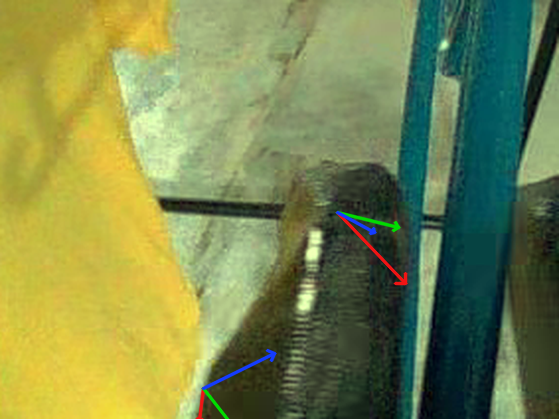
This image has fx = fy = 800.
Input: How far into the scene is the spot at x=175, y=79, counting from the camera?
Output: 98.8 centimetres
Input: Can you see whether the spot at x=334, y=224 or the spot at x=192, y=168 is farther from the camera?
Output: the spot at x=192, y=168
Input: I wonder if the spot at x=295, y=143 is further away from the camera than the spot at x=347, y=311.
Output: yes
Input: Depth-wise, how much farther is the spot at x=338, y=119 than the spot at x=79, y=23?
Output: 60.6 centimetres
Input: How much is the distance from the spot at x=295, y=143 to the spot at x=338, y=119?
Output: 6.6 centimetres
